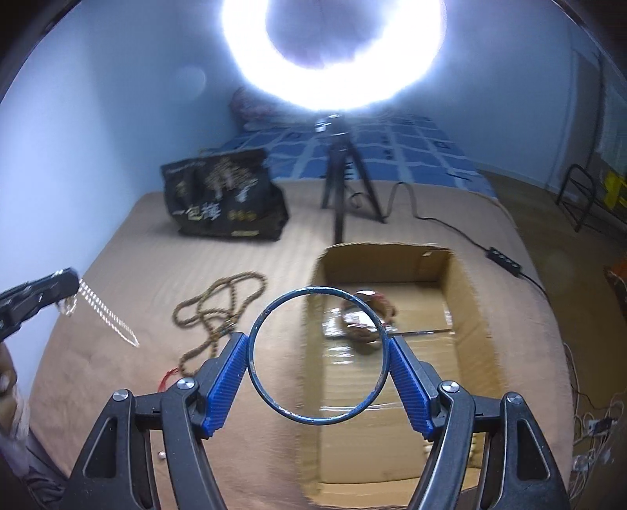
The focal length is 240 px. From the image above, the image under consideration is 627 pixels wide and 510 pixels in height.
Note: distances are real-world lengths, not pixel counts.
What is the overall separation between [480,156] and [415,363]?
6.037 ft

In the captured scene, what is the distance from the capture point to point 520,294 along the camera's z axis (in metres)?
0.276

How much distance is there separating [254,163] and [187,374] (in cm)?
30.8

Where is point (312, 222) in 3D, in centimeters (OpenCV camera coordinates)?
(-0.5, -9.0, 43.0)

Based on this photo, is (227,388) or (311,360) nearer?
(227,388)

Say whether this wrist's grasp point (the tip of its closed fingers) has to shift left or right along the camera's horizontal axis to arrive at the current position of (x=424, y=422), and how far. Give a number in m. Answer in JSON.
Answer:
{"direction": "right", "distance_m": 0.034}

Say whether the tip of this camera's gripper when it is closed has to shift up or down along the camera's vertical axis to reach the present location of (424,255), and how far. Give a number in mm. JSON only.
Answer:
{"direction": "up", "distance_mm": 58}

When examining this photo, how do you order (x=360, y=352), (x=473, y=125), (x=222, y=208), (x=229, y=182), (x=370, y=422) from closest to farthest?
(x=370, y=422)
(x=360, y=352)
(x=229, y=182)
(x=222, y=208)
(x=473, y=125)

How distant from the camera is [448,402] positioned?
63 millimetres

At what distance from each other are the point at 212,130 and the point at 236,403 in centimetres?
104.6

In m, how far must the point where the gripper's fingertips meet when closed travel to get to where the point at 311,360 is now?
0.095

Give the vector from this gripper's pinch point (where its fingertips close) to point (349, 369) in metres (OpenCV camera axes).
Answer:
(0.035, 0.067, 0.112)

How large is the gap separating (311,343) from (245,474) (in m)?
0.160

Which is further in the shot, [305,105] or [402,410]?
[305,105]

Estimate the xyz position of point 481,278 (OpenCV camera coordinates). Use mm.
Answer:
(254, 10, 306)

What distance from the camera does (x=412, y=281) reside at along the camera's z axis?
30.7 centimetres

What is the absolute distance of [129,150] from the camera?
0.485 metres

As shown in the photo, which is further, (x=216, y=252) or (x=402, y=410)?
(x=216, y=252)

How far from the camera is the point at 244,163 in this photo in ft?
1.080

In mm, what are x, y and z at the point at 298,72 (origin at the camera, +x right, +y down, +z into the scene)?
(-22, -254, 228)

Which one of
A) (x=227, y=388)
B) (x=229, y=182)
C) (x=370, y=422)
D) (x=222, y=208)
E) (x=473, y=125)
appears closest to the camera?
(x=227, y=388)

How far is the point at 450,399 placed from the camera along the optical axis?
63 mm

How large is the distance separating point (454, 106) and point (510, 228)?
126.3 centimetres

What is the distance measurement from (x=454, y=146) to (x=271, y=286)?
0.926m

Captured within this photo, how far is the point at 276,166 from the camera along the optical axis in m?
0.643

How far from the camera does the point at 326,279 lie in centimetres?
30.5

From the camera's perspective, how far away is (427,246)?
0.270m
